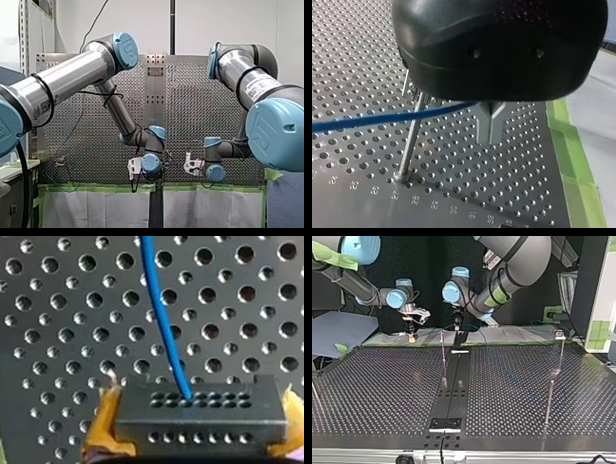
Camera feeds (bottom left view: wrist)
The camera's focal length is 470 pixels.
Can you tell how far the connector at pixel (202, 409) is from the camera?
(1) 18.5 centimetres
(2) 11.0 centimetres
2

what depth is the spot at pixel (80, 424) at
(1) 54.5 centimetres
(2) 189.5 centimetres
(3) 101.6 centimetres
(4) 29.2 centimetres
4

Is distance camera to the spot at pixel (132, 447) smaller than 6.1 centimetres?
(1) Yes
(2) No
2

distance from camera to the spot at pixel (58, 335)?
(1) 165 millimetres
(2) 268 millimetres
2

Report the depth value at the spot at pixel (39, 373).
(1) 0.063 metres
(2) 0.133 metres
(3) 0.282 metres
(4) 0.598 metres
3

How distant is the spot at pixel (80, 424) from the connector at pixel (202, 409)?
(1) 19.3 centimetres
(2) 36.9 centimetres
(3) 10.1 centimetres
1

